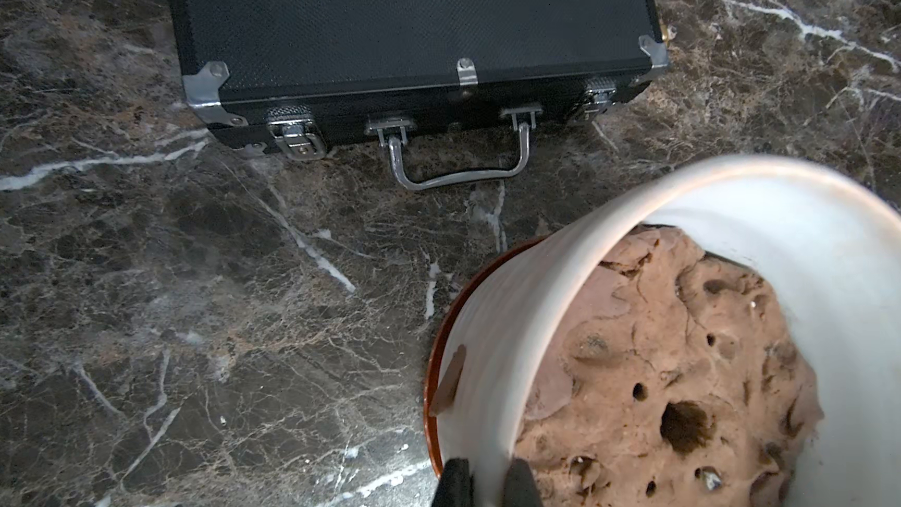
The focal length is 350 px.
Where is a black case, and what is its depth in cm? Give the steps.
Location: (345, 58)
Opposite edges: (181, 71), (659, 71)
Span in the image = 659 - 181 = 478 px
Actual span ≈ 29.0 cm
Distance = focal length * actual span / span in the image = 350 * 29.0 / 478 = 21.2 cm
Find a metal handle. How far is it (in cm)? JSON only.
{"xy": [494, 173], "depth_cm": 26.7}
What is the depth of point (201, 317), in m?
0.225
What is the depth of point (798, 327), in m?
0.154
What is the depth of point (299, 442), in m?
0.231
